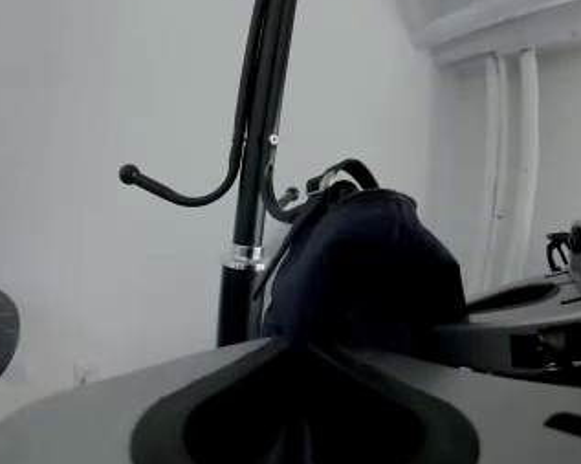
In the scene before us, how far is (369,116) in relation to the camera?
1141 mm

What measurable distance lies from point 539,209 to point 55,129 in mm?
1939

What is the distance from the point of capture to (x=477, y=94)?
132.9 cm

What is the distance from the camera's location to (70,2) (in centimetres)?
54.3

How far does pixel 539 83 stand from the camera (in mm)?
1004

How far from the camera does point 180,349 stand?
0.92 metres

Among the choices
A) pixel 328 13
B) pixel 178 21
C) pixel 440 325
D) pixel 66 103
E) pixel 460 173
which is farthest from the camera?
pixel 460 173

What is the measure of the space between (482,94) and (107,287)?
202.8 cm

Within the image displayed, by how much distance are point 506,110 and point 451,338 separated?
1.56 metres

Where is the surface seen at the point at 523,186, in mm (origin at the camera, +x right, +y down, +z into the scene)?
(1099, -192, 1061)

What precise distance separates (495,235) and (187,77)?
1.50 metres

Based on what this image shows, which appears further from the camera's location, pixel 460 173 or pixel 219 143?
pixel 460 173

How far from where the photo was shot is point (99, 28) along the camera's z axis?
611mm

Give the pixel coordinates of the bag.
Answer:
(361, 259)

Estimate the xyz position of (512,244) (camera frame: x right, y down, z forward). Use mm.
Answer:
(1051, 83, 1110)

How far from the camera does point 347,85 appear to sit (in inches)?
41.65

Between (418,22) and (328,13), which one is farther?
(418,22)

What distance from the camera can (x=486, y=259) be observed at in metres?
1.22
